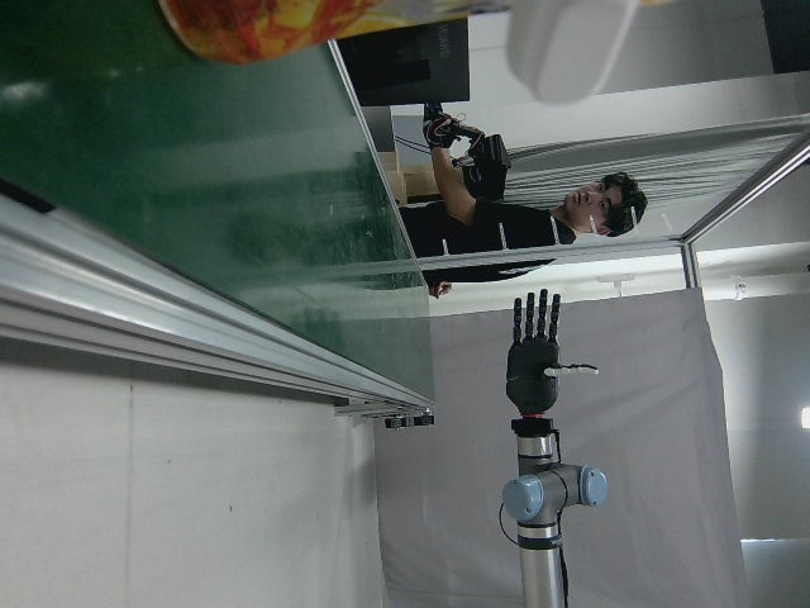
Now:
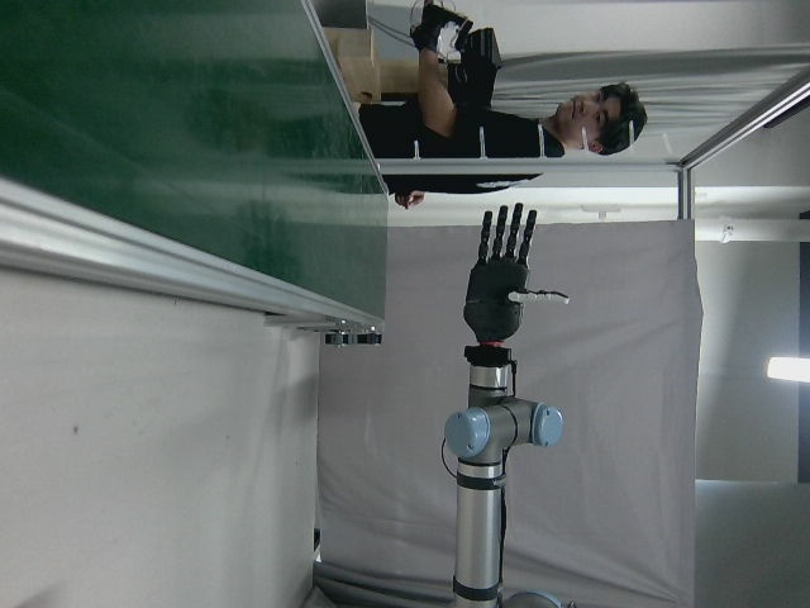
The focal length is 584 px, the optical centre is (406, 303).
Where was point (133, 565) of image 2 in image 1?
out of view
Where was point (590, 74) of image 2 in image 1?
[590, 160]
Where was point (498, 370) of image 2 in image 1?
[542, 439]
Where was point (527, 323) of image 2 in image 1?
[563, 395]
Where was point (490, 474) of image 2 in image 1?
[548, 534]
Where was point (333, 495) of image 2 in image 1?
[397, 573]
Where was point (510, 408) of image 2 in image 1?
[558, 473]
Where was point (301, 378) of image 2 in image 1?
[363, 462]
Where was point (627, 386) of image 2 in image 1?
[662, 446]
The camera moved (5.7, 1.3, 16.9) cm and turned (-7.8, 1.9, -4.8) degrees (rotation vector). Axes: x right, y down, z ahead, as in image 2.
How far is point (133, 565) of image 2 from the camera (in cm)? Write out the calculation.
Same point in image 1: out of view, so can't triangulate
Depth by eye ≈ 63.2 cm
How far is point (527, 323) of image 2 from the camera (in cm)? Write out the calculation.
Same point in image 1: (563, 395)
Lens distortion: small
Without the rotation = (563, 395) rotated by (7.8, -1.9, 4.8) degrees = (536, 326)
Parallax in x = 536 − 527 = 9 px, too small to triangulate
Depth by eye ≈ 146.8 cm
